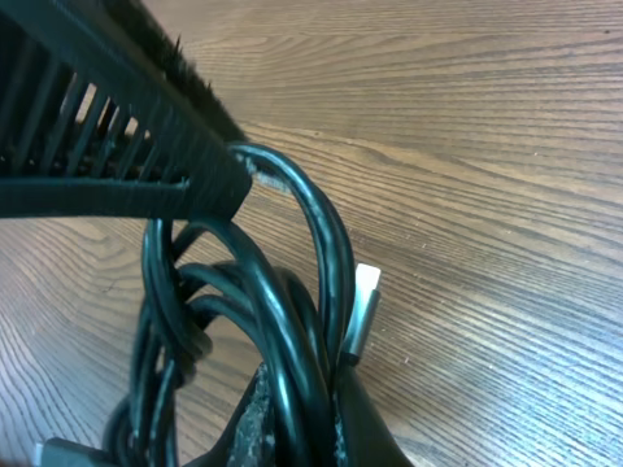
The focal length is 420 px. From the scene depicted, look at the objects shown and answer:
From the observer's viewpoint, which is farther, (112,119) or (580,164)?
(580,164)

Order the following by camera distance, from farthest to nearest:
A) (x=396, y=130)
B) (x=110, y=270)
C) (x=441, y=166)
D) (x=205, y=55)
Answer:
1. (x=205, y=55)
2. (x=110, y=270)
3. (x=396, y=130)
4. (x=441, y=166)

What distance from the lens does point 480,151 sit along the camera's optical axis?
0.891 ft

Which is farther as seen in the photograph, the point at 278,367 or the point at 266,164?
the point at 266,164

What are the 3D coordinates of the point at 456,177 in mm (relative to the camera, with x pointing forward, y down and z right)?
(270, -37, 94)

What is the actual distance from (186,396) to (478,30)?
35.1 cm

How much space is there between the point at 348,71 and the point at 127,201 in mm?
320

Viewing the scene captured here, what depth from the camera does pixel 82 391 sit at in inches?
13.00

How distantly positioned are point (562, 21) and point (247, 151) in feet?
0.97

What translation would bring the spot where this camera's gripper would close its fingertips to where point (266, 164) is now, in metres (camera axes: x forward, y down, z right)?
(0.022, -0.054, -0.015)

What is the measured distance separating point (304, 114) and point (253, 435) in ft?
1.13

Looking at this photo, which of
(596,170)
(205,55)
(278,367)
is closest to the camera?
(278,367)

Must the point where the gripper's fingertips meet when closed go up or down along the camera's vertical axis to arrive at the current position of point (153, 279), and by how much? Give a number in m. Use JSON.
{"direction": "up", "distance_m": 0.022}

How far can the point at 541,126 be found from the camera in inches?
10.21

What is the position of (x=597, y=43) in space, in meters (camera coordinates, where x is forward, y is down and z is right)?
(0.272, -0.127, 0.191)

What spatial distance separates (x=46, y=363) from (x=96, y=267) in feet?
0.30

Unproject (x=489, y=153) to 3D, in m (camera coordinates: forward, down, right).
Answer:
(0.267, -0.051, 0.115)

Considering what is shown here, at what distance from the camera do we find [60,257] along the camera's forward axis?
1.470 feet

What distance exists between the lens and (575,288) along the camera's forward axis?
20.4cm

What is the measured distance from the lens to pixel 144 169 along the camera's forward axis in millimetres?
104

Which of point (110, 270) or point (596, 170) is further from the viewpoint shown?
point (110, 270)

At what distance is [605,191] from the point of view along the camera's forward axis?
22.1cm

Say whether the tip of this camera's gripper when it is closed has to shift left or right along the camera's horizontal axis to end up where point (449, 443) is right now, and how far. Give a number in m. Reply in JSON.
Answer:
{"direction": "right", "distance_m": 0.063}

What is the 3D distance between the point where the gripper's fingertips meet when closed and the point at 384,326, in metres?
0.15

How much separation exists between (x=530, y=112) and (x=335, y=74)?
18.4 centimetres

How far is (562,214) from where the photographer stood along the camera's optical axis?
8.89 inches

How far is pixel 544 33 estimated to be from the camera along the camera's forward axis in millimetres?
298
